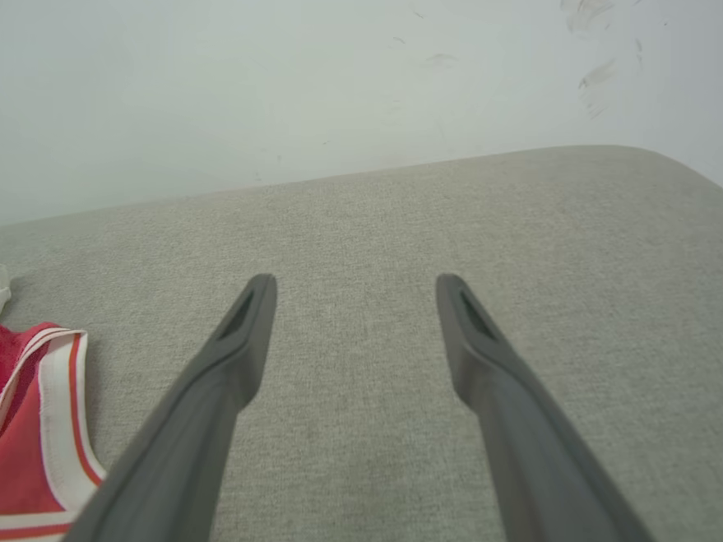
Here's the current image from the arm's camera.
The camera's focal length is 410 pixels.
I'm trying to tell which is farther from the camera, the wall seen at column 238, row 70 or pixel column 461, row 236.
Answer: The wall seen at column 238, row 70
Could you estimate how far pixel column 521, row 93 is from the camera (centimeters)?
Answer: 53.5 centimeters
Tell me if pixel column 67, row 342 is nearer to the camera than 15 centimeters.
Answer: No
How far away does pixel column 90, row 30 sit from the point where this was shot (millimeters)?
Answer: 458 millimeters
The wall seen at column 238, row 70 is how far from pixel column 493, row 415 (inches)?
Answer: 21.2 inches
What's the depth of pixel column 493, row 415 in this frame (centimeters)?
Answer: 7.7 centimeters
